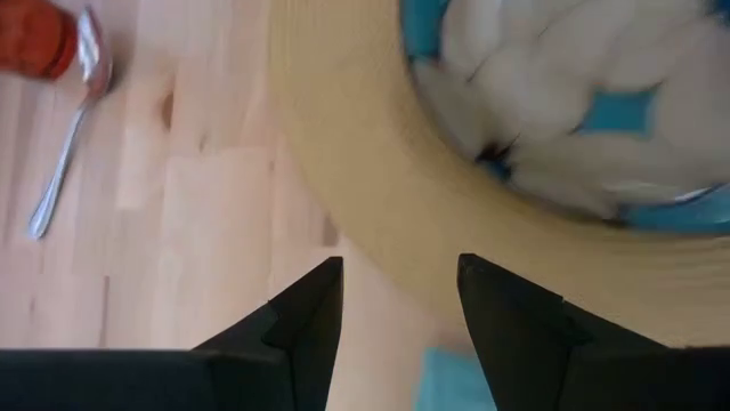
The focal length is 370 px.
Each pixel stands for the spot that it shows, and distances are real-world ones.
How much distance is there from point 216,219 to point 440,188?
0.143 meters

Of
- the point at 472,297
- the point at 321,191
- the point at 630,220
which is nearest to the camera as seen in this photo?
the point at 472,297

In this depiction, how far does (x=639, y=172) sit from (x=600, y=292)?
52 mm

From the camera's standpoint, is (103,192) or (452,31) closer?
(452,31)

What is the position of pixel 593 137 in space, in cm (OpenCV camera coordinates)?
(9.6, -3.1, 15.6)

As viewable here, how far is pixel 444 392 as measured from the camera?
0.531 ft

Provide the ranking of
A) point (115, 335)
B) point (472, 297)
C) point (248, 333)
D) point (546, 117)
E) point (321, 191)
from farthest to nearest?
point (115, 335), point (321, 191), point (546, 117), point (472, 297), point (248, 333)

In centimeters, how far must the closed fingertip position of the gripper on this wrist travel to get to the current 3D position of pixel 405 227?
8.2

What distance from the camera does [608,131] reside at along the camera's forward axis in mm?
154

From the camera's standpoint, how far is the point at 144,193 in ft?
0.845

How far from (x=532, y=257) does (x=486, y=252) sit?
0.066ft

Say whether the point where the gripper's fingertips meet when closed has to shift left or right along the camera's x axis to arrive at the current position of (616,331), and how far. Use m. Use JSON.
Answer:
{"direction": "right", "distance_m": 0.032}

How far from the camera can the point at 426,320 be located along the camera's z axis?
0.185m

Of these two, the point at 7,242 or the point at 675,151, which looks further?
the point at 7,242

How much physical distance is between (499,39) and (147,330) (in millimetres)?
273

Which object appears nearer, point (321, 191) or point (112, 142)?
point (321, 191)

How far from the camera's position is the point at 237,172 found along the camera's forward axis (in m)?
0.232

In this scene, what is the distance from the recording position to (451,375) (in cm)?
16.2

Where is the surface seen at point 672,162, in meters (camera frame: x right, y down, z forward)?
(0.120, -0.018, 0.144)

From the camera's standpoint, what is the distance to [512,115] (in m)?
0.167

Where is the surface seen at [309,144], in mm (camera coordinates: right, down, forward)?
(-34, -38, 215)

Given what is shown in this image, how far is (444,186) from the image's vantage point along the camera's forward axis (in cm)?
18.5

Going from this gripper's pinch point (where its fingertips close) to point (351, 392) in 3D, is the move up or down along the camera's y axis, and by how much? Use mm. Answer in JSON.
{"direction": "down", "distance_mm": 77}

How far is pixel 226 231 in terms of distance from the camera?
0.757 feet

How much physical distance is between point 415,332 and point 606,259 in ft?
0.304

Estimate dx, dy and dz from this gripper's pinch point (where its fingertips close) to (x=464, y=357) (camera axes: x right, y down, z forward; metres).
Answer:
(0.033, 0.047, 0.054)

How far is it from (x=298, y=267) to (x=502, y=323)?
15.0cm
